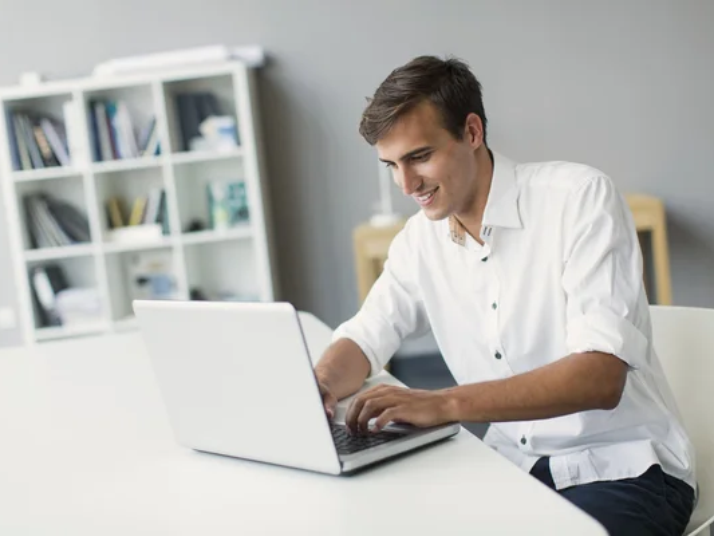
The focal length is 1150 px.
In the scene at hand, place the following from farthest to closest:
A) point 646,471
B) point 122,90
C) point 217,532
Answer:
point 122,90 → point 646,471 → point 217,532

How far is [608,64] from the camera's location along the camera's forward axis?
525 cm

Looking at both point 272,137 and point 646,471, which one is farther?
point 272,137

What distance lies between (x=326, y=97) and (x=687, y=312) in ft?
11.2

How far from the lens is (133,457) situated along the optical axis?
1.69 metres

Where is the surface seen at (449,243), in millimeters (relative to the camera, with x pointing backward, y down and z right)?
(-2067, -44, 166)

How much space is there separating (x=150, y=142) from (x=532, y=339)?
3.34m

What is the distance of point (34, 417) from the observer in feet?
6.64

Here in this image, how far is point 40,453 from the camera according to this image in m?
1.77

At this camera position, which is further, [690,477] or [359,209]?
[359,209]

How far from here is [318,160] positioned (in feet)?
17.3

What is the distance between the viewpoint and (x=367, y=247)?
16.0ft

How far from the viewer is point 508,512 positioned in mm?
1263

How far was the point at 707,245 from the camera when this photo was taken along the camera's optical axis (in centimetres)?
535

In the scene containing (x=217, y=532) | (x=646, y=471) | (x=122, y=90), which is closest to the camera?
(x=217, y=532)

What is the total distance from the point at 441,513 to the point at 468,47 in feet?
13.6

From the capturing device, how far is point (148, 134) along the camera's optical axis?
504 centimetres

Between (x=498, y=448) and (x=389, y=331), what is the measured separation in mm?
301

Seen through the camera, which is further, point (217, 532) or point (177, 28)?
point (177, 28)

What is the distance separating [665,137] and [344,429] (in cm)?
401

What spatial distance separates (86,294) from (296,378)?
12.6 feet

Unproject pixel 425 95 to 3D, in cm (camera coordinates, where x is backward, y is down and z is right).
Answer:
(-194, -29, 11)

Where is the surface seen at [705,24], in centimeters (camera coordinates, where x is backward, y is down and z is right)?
(-524, -111, 159)
